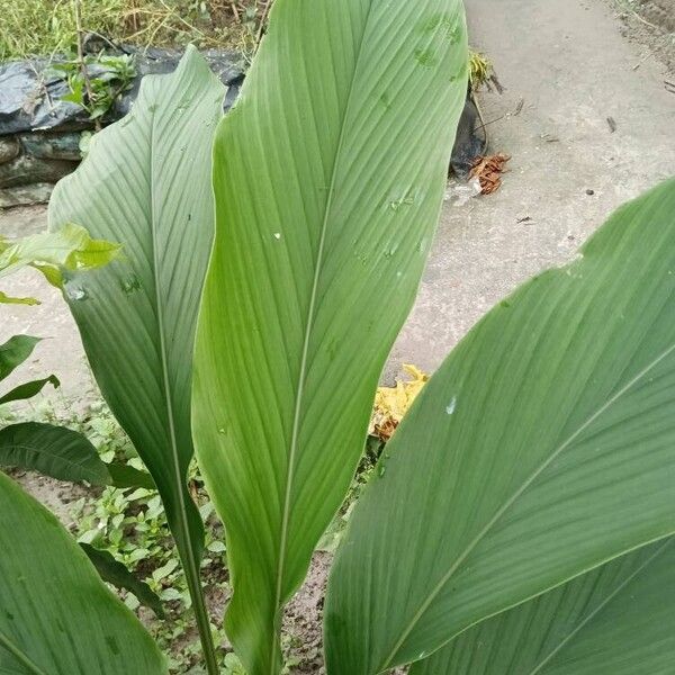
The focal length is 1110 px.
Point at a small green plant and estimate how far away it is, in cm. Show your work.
Location: (96, 81)
Edges: (68, 86), (135, 74)
Size in the image = √((135 - 68)² + (86 - 74)²) = 68 px
Real size ≈ 18.0 cm
Depth = focal length · real size / size in the image = 1110 · 18.0 / 68 = 293.8 cm
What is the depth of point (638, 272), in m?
1.40
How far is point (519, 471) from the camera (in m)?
1.44
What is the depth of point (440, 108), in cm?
148.6
